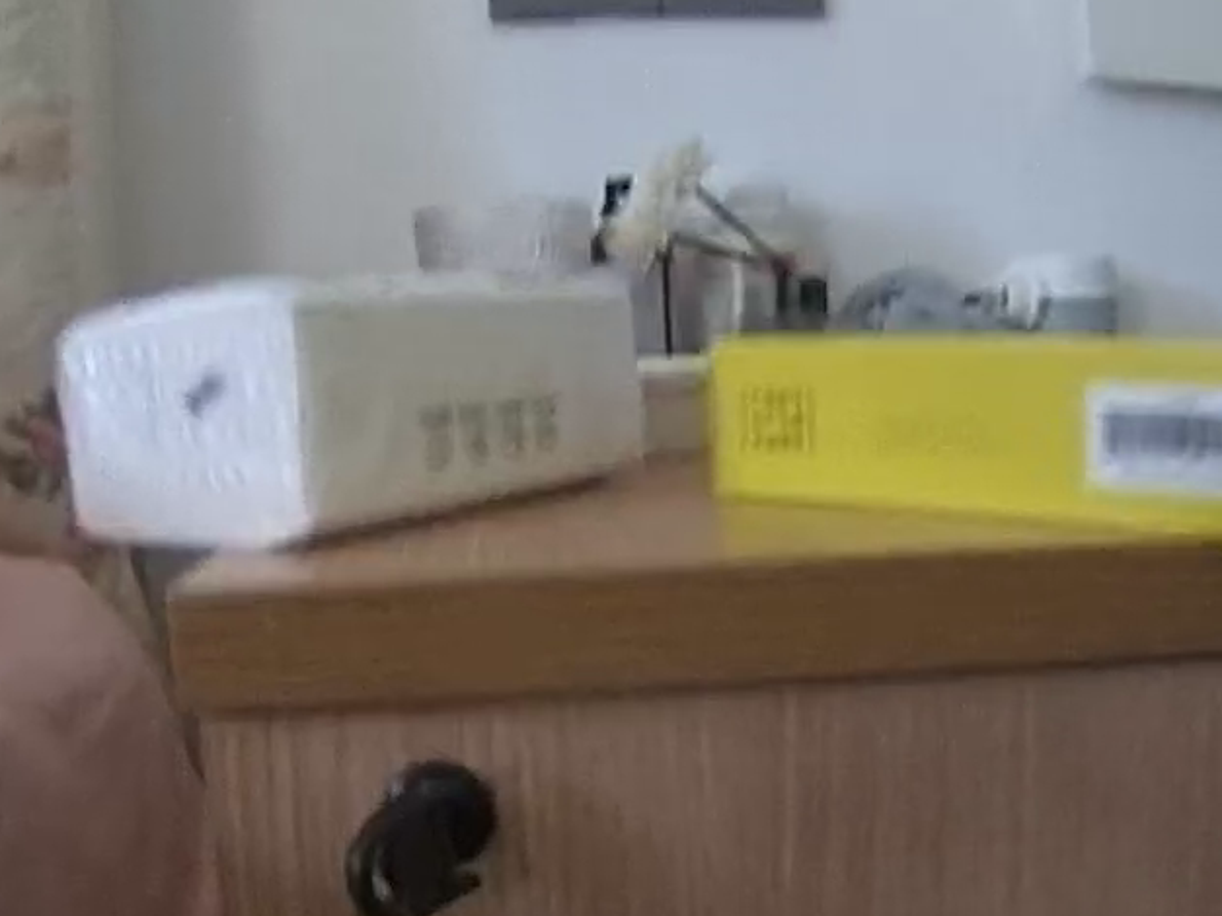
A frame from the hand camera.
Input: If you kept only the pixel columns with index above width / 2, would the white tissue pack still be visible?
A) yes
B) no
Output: B
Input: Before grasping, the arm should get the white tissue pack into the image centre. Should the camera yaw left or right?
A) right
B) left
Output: B
